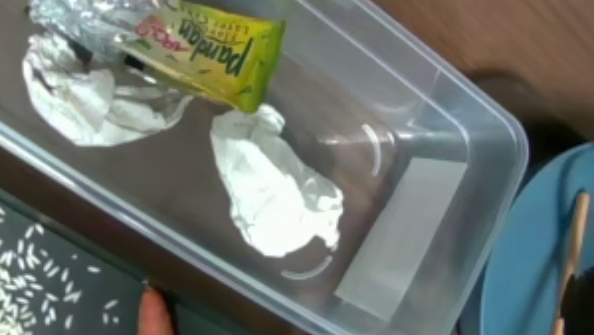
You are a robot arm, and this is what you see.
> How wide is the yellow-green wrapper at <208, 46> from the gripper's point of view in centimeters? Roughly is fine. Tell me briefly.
7 centimeters, roughly.
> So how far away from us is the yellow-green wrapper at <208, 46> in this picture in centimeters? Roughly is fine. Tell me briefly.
Roughly 32 centimeters from the viewpoint.
